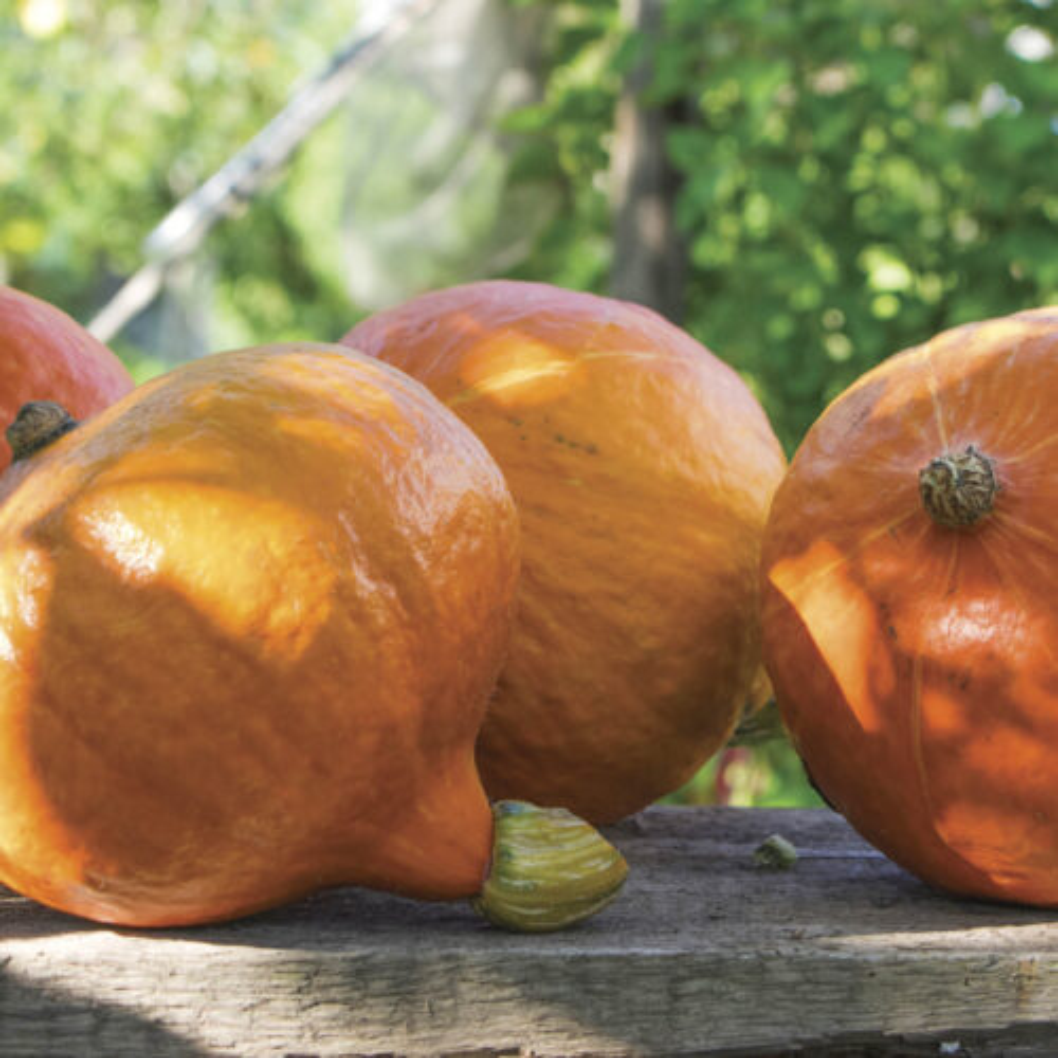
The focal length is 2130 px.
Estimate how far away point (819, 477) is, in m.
0.710
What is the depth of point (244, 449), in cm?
61.9
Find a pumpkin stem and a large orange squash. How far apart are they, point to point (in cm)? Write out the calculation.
Pumpkin stem: at (546, 868), depth ~ 65.2 cm
Large orange squash: at (606, 532), depth ~ 74.1 cm
Difference in the image plane ~ 10.5 cm
Depth difference = 74.1 - 65.2 = 8.9 cm
Total distance = sqrt(difference in the image plane**2 + depth difference**2) = sqrt(10.5**2 + 8.9**2) = 13.8 cm
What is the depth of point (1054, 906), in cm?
69.5
